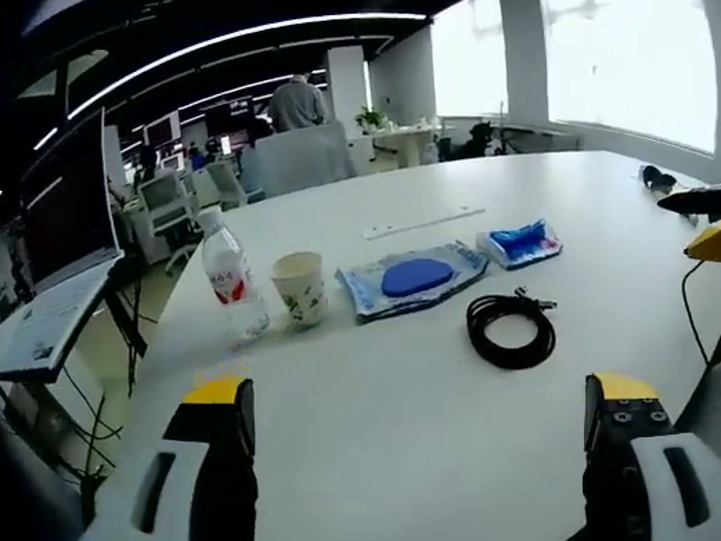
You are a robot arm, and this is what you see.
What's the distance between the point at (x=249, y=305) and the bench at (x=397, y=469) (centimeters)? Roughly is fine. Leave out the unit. 26
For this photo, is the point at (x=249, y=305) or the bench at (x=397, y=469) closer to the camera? bench at (x=397, y=469)
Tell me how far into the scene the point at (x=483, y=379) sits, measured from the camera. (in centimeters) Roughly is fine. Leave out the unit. 26
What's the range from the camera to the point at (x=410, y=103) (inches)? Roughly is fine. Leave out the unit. 188
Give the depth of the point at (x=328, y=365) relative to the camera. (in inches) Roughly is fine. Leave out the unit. 13
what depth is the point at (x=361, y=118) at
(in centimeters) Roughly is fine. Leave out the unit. 333
